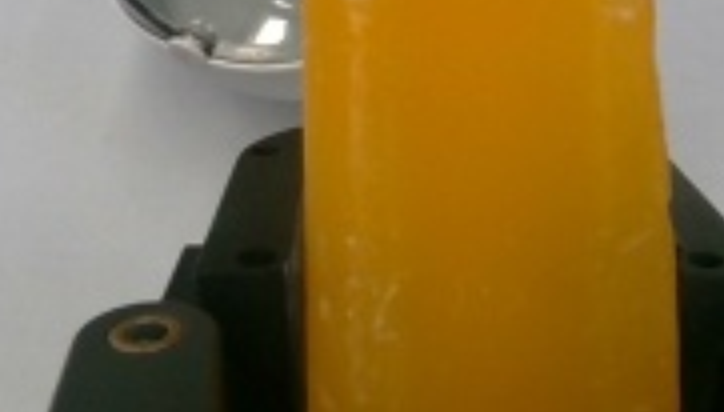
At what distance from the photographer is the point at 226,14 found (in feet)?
0.654

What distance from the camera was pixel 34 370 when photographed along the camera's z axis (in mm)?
228

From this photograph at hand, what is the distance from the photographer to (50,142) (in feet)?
0.802

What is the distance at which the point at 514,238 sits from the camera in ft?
0.245

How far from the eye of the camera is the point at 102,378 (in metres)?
0.071

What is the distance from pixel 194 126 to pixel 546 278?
7.11 inches

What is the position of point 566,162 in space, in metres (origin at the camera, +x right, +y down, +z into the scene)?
(0.018, -0.004, 0.075)

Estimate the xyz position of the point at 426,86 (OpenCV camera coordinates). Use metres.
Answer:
(0.006, -0.010, 0.076)

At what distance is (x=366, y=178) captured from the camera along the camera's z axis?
0.076 metres

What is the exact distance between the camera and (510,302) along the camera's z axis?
0.243ft

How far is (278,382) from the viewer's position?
8.2 cm

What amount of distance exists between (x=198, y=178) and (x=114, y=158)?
25mm

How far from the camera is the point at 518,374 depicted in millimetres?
73

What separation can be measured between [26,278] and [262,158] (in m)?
0.149

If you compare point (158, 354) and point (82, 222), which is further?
point (82, 222)

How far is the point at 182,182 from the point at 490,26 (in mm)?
172

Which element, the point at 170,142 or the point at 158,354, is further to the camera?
the point at 170,142

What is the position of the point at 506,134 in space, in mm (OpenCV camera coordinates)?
(13, -6, 76)

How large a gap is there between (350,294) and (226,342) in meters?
0.015
